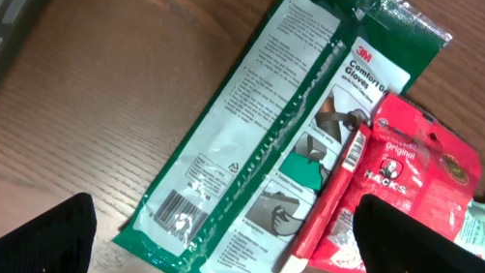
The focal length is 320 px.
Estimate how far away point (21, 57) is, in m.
0.261
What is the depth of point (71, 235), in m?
0.085
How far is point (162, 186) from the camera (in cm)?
26.0
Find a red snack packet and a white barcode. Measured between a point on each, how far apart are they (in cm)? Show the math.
Red snack packet: pixel (418, 167), depth ≈ 24.8 cm
White barcode: pixel (180, 217), depth ≈ 25.8 cm
Difference across the image ≈ 19.6 cm
Depth difference = 25.8 − 24.8 = 1.0 cm
Distance = √(difference across the image² + depth difference²) = √(19.6² + 1.0²) = 19.6 cm
